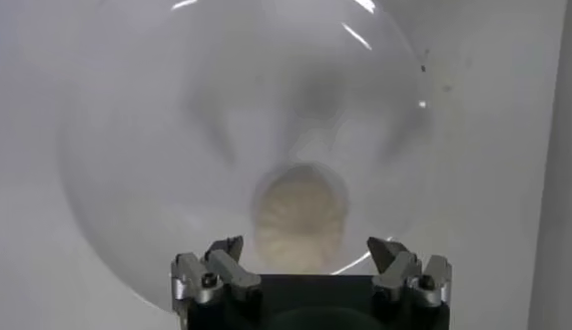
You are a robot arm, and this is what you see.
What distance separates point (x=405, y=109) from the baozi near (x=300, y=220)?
around 14.3 centimeters
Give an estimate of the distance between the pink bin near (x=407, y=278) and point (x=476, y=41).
no pink bin in view
